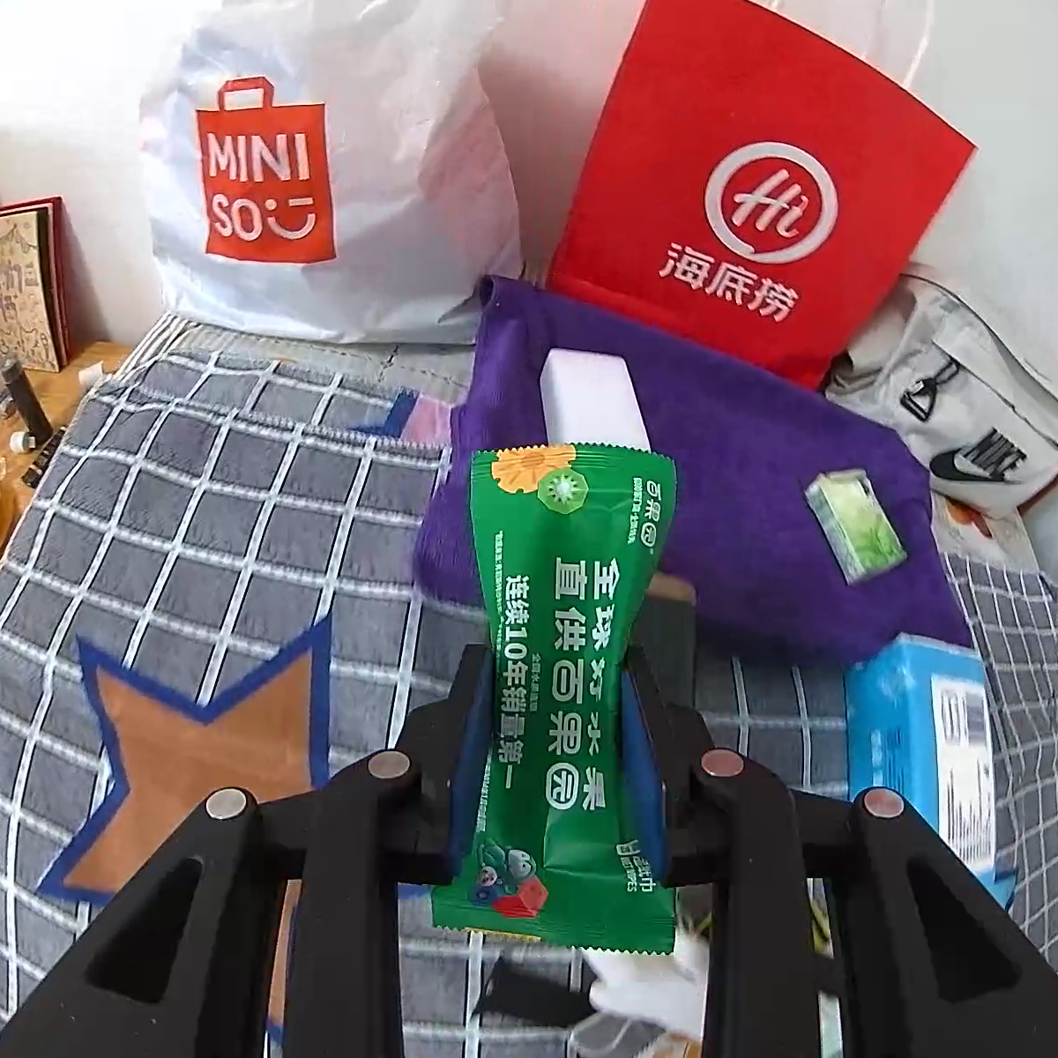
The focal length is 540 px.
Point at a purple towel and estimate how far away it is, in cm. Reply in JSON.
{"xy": [748, 439], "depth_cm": 36.8}
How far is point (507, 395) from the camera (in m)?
0.287
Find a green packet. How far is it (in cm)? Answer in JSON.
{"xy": [568, 522], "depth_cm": 12.6}
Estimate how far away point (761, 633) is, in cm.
25.1
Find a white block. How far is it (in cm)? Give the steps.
Location: (587, 391)
Edge pixels: (541, 395), (637, 402)
Span in pixels = sqrt((637 - 541)**2 + (402 - 395)**2) = 96 px
Physical span ~ 5.6 cm
Depth = focal length * physical span / span in pixels = 540 * 5.6 / 96 = 31.5 cm
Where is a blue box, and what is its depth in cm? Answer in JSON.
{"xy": [915, 705], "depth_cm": 22.2}
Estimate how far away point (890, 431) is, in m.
0.387
